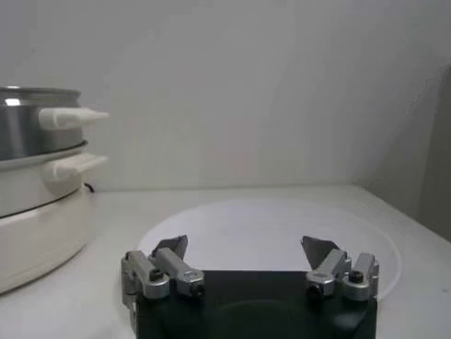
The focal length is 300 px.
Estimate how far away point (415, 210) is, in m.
0.765
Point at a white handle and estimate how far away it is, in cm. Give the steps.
Location: (57, 118)
Endpoints: (39, 119), (99, 119)
Size in pixels = 99 - 39 = 60 px
True size ≈ 6.9 cm
Depth = focal length * true size / size in pixels = 300 * 6.9 / 60 = 34.5 cm
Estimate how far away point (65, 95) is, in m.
0.371
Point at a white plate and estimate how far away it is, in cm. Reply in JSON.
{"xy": [245, 233], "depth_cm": 46.7}
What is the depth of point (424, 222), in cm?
77.3
